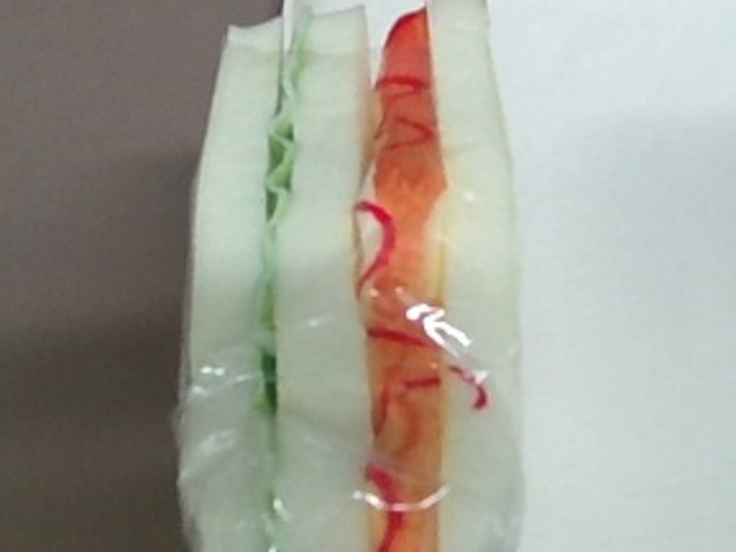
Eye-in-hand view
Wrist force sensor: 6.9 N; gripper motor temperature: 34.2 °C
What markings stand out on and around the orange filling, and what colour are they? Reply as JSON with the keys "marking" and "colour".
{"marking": "thin curved strands", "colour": "red"}
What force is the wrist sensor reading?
The wrist force sensor reads 6.9 N.
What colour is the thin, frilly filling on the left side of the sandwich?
The thin, frilly filling on the left is green.
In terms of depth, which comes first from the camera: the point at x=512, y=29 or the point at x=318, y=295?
the point at x=318, y=295
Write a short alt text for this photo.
A close-up of a white-bread sandwich in clear plastic wrap, with a green filling and an orange-red filling between the slices.
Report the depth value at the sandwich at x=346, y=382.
4.4 in
